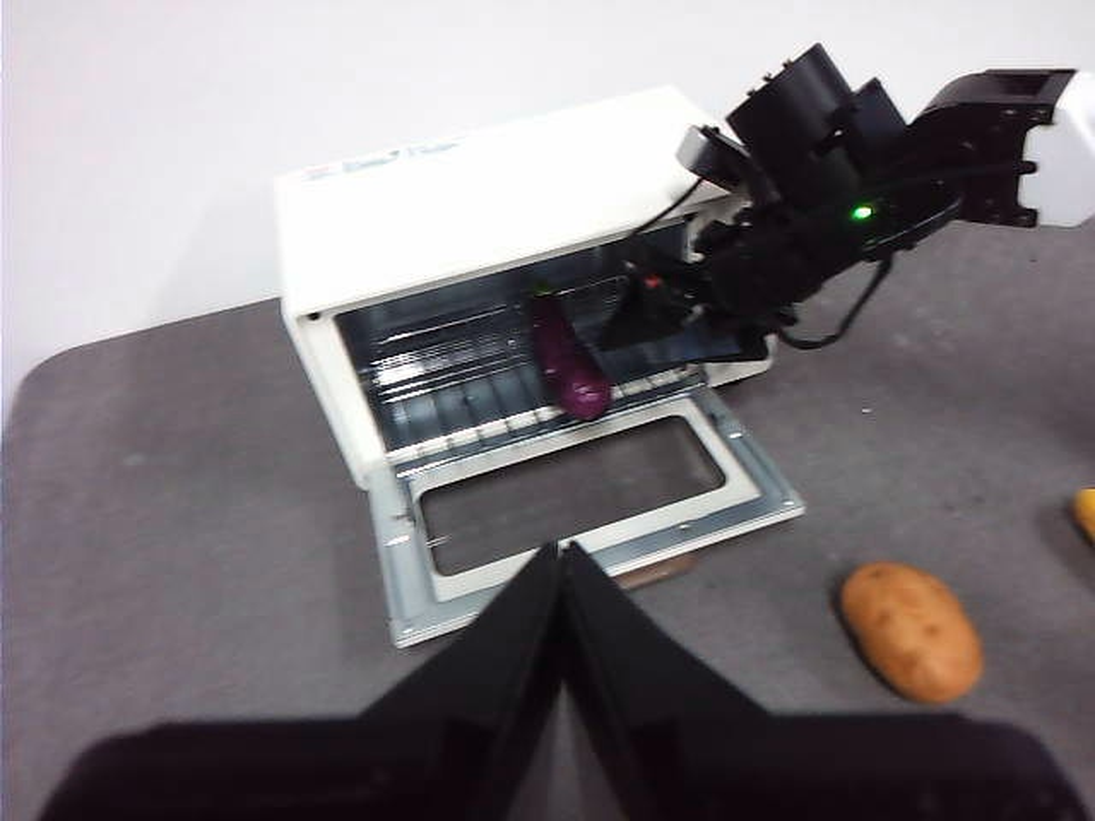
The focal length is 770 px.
Q: Let's figure out how wide the eggplant at (568, 360) is. Reply in plain English.
A: The physical width of the eggplant at (568, 360) comes out to 3.9 cm.
Q: The dropped door at (565, 512) is how far from the camera? Reply in plain English.
A: The scene depth at the dropped door at (565, 512) is 61.9 cm.
